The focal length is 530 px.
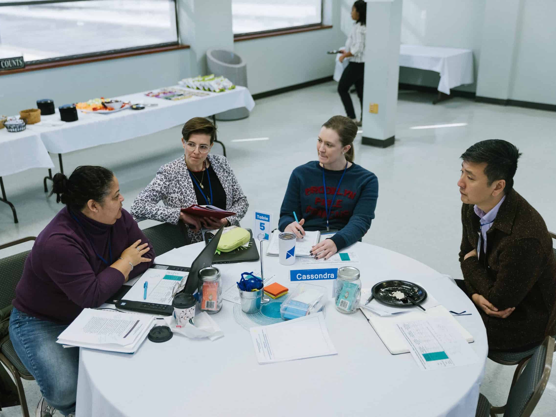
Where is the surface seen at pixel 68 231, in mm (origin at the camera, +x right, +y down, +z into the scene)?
(-815, 89, 2052)

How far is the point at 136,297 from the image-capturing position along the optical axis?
6.84 ft

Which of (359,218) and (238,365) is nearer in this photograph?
(238,365)

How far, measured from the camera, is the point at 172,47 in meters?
7.52

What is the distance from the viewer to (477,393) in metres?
1.69

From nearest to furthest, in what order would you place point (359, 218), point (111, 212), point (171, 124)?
point (111, 212)
point (359, 218)
point (171, 124)

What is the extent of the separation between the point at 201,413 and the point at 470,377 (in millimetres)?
832

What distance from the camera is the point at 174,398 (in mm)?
1579

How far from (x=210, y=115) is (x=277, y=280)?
4.19m

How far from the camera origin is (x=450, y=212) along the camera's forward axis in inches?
186

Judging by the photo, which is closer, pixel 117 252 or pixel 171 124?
pixel 117 252

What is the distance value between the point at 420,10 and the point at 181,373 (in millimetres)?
8777

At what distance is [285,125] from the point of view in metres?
7.46

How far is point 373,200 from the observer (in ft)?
9.15

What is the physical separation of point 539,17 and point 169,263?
7.47m

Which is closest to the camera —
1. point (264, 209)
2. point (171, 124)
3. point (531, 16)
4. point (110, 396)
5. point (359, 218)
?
point (110, 396)

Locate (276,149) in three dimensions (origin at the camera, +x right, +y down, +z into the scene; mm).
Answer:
(-25, -709, 6423)

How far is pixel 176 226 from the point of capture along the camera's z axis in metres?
2.80

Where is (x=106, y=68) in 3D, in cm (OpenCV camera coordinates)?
(-220, -180, 679)

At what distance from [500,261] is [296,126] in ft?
17.9

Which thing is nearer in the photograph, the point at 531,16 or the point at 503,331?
the point at 503,331

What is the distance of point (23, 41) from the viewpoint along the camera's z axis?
20.4 ft

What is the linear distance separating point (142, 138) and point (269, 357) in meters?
5.79
